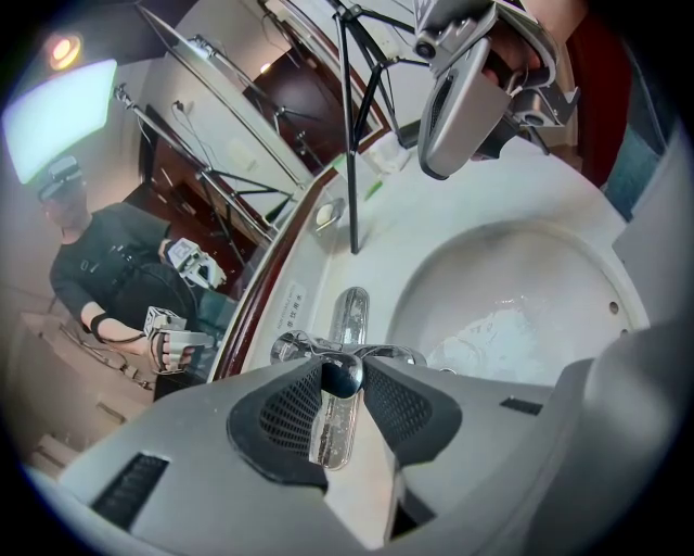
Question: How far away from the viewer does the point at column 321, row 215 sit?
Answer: 344mm

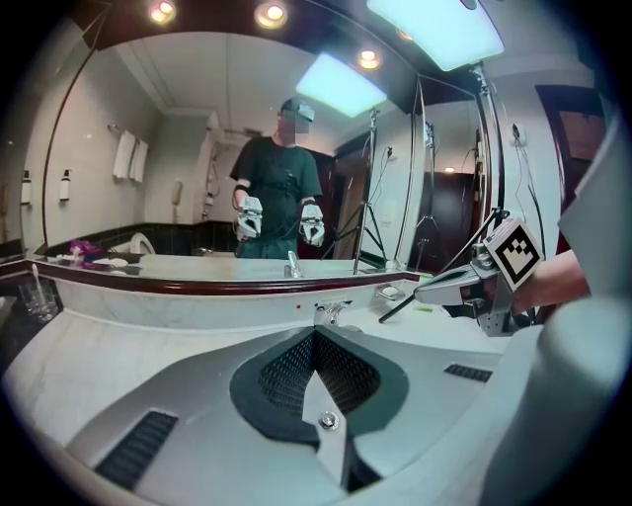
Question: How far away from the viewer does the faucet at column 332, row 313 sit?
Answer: 291mm

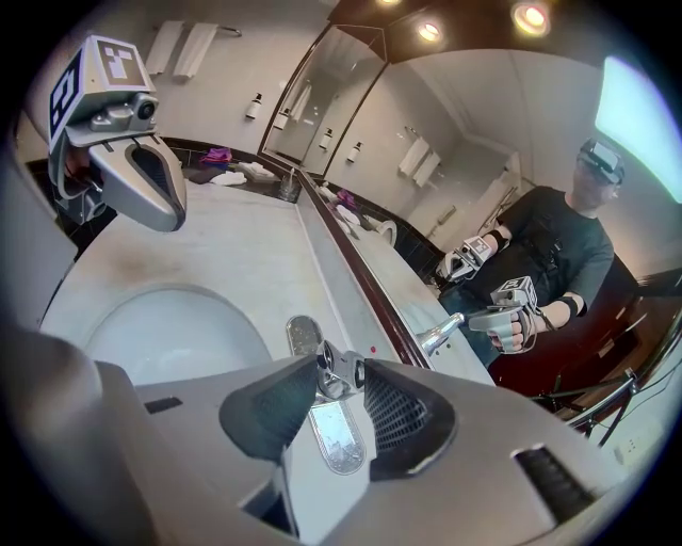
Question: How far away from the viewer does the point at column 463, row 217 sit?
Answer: 1291mm

